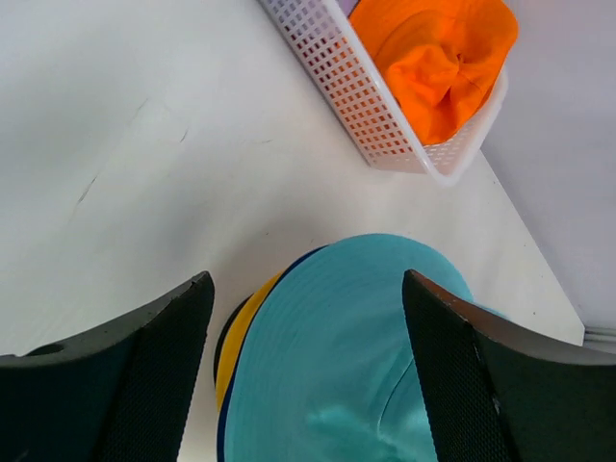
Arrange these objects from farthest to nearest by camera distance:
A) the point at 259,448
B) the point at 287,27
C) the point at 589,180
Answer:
1. the point at 589,180
2. the point at 287,27
3. the point at 259,448

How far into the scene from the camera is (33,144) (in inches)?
10.41

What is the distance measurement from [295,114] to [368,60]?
10.7cm

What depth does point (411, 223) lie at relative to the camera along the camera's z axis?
52.4 centimetres

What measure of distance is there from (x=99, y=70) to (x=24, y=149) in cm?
8.5

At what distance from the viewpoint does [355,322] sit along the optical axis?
0.231 m

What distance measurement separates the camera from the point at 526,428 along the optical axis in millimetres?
66

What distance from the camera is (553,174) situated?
0.645 m

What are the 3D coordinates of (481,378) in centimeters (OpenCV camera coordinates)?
(3.7, 3.2, 8.1)

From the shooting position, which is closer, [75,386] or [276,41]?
[75,386]

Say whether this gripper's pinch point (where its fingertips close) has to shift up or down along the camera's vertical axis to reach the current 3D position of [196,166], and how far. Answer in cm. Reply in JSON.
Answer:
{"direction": "up", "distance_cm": 7.8}

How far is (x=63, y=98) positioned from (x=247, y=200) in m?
0.168

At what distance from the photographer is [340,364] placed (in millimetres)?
219

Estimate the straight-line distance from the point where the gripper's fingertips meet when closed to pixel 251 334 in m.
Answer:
0.114

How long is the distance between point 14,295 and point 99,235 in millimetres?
65

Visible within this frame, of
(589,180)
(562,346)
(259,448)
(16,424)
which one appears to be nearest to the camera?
(16,424)

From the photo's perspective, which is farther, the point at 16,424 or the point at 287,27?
the point at 287,27

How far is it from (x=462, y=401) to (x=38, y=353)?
9.5 centimetres

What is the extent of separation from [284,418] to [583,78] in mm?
580

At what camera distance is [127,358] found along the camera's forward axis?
8.0 centimetres

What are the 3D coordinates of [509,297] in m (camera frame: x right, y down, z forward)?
(0.363, 0.117, 0.683)

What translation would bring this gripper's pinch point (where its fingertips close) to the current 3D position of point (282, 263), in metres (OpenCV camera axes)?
(-0.028, 0.012, 0.238)

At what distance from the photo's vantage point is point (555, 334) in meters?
0.800

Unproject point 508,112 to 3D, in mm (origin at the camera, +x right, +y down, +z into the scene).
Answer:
(316, -195, 598)

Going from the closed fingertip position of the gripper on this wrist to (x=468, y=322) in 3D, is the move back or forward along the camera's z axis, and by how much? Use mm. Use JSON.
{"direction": "back", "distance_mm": 57}

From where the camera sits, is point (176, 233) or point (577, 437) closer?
point (577, 437)

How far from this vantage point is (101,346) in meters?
0.079
